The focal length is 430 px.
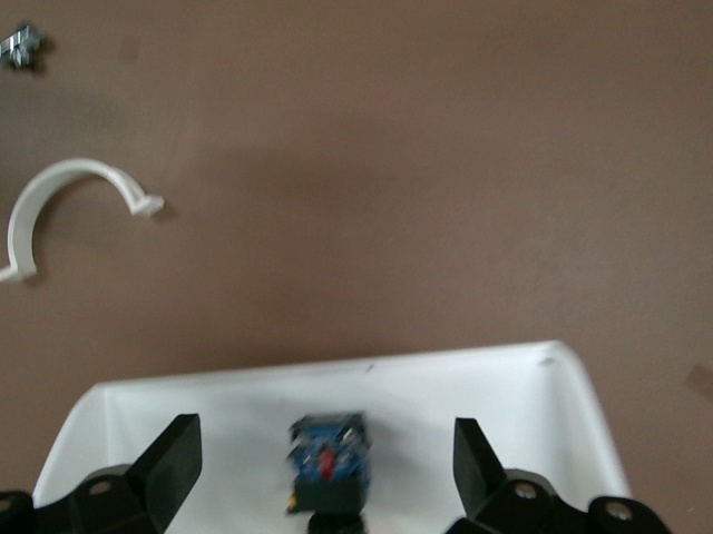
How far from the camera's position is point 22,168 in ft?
1.662

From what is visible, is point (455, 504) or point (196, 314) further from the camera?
point (196, 314)

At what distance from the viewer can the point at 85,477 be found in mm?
228

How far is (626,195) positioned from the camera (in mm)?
414

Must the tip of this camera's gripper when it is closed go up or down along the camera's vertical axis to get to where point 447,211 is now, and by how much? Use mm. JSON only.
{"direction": "up", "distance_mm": 117}

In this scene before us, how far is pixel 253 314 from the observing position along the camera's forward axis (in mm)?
457

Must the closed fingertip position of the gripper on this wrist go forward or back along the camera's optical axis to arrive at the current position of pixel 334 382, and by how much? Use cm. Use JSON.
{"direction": "forward", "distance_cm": 6.3}

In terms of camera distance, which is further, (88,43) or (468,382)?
(88,43)

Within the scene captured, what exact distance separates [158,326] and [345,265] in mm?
218

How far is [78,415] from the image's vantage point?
0.235m

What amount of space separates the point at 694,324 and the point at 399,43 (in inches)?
15.81

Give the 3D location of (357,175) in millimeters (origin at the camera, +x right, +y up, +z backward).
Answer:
(-2, 98, -452)

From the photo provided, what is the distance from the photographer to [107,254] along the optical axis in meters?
0.485

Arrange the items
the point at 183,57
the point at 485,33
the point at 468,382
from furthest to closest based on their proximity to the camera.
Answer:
the point at 183,57, the point at 485,33, the point at 468,382

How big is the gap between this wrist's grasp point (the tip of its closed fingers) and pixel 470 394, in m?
0.088

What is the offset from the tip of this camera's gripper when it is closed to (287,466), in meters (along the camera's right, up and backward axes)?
(-0.029, -0.051, -0.077)

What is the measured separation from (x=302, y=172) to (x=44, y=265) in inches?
12.71

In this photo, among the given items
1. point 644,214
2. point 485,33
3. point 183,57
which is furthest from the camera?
point 183,57

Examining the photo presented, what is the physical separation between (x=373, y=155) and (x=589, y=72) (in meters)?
0.230

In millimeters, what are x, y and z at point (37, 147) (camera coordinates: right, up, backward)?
(-382, 144, -506)

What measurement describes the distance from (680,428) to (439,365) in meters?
0.325

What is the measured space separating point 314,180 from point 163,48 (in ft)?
0.799

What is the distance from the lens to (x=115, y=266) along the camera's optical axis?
19.01 inches

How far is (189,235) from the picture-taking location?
0.473 m

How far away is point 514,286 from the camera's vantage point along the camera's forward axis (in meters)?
0.423

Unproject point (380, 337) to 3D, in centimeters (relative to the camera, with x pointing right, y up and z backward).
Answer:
(2.1, -7.0, -43.8)
